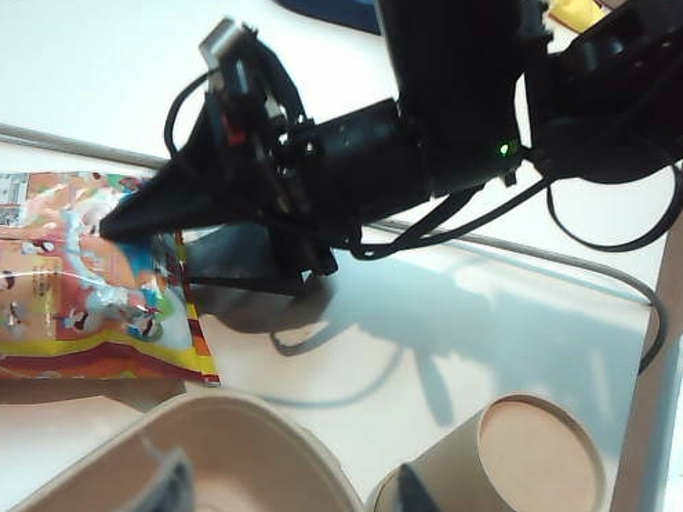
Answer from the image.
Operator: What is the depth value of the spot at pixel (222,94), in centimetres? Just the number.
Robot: 24
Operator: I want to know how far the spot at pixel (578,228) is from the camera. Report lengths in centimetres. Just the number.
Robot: 50
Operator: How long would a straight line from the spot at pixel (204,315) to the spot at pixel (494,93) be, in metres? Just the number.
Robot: 0.20
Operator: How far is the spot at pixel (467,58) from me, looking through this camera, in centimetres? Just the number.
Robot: 24
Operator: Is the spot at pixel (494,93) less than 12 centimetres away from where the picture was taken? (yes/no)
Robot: No
